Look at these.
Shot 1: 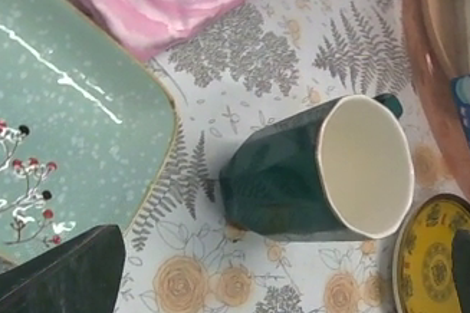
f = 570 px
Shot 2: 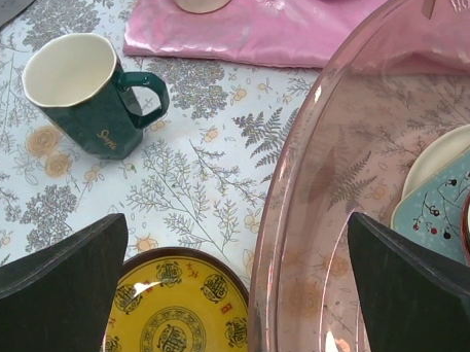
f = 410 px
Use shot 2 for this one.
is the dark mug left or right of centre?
left
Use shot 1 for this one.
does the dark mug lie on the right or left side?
right
